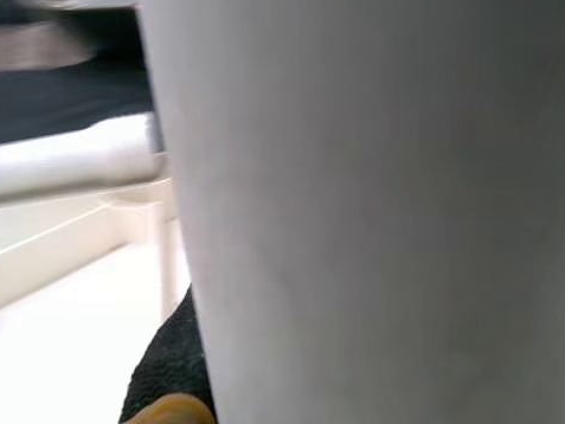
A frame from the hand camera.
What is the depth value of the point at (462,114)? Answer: 1.6 in
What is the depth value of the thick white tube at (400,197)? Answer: 1.8 in
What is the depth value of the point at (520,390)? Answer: 2.2 in
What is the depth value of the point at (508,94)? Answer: 1.6 in
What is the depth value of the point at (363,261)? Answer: 2.0 in
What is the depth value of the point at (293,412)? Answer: 2.5 in
